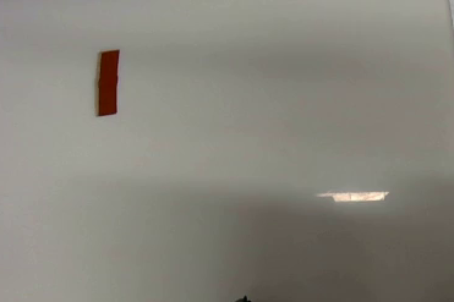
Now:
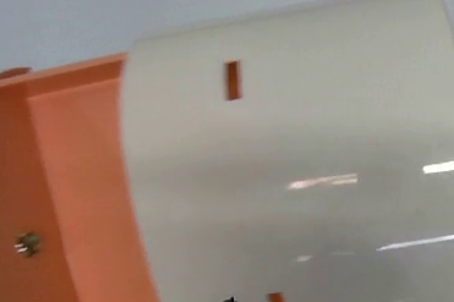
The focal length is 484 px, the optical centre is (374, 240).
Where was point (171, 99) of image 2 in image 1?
[20, 103]
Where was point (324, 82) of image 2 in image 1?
[246, 94]
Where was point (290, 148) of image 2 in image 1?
[190, 195]
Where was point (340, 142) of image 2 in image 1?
[264, 192]
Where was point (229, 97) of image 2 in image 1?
[99, 110]
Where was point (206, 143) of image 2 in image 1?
[66, 177]
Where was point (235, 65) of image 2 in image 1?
[117, 54]
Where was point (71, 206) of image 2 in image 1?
out of view
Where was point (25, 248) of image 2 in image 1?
out of view
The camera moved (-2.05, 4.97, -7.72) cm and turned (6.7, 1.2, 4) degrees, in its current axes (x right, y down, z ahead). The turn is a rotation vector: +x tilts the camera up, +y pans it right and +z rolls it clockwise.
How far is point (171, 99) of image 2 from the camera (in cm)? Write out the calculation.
Match in image 1: (20, 103)
Lens distortion: too large to triangulate
Estimated depth ≈ 22.9 cm
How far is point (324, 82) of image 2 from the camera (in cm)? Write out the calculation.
Match in image 1: (246, 94)
Lens distortion: small
With the camera's turn undone = (246, 94) rotated by (-6.7, -1.2, -4) degrees = (231, 163)
Shift in x = 231 - 324 = -93 px
Pixels from centre = 231 - 374 = -143 px
Depth = (focal length * move right - pixels from centre * move ahead) / shift = (484 * (-2.05) - (-143) * (-7.72)) / (-93) = (-992.2 - 1103.96) / (-93) = -2096.16 / (-93) = 22.5 cm
